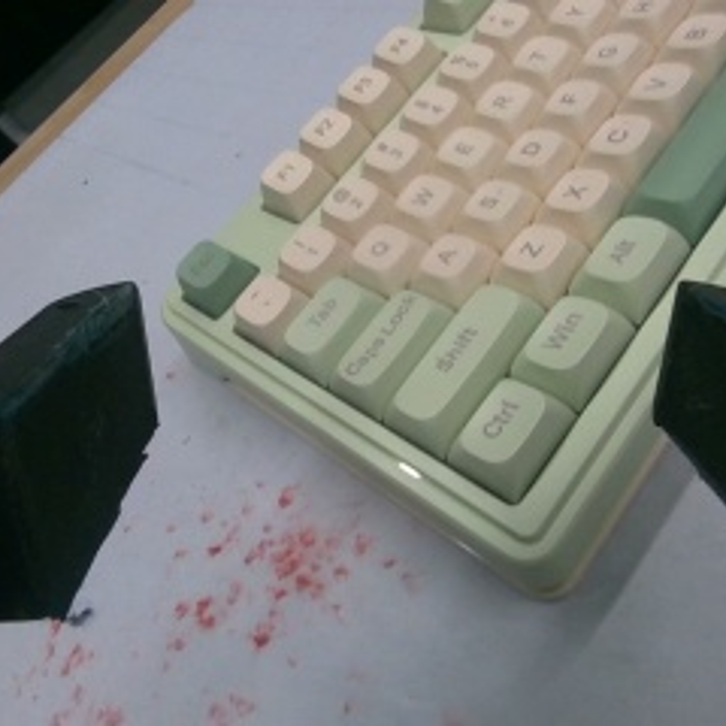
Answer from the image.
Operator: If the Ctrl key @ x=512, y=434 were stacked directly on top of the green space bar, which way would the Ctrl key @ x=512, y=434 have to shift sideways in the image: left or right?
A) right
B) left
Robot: A
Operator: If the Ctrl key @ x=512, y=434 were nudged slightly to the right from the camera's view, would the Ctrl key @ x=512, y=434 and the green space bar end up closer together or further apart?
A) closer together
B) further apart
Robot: A
